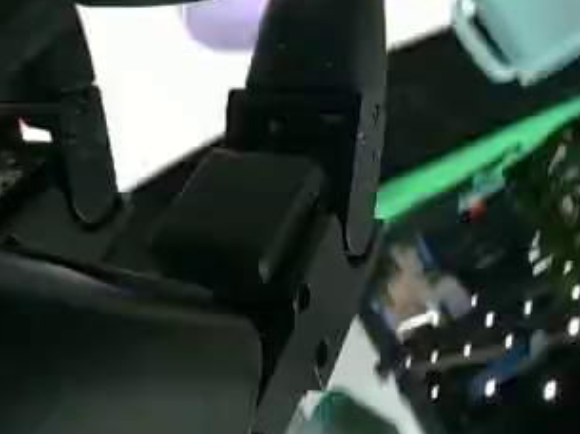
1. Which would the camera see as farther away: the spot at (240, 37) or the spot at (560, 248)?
The spot at (560, 248), it's more distant.
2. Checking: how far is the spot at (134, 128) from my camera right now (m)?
About 0.45 metres from the camera.
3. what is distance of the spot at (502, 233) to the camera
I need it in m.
Roughly 4.19 metres from the viewpoint.
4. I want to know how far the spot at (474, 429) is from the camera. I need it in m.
Close to 4.60 metres.
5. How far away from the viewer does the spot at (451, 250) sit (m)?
4.21 metres.
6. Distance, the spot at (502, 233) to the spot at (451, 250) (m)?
That's roughly 0.30 metres.
